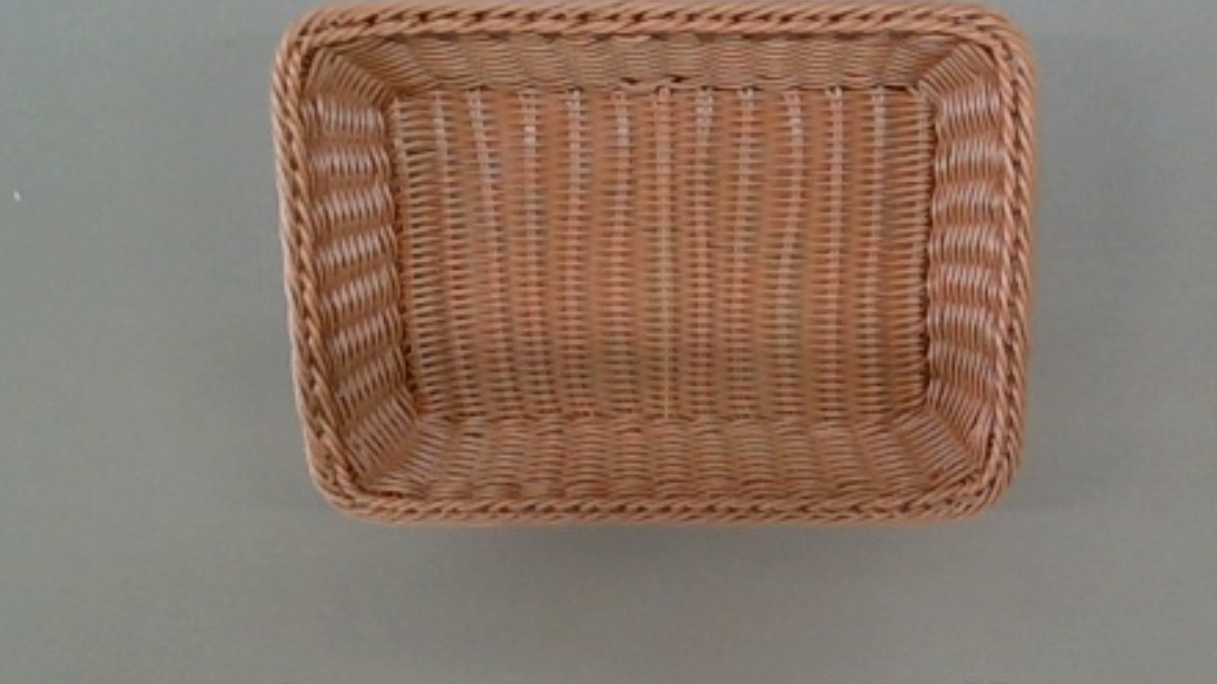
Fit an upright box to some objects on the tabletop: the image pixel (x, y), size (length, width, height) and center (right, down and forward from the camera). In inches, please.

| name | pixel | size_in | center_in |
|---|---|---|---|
| brown wicker basket | [622, 260] | [13.2, 9.5, 2.4] | [1.0, -1.5, 20.4] |

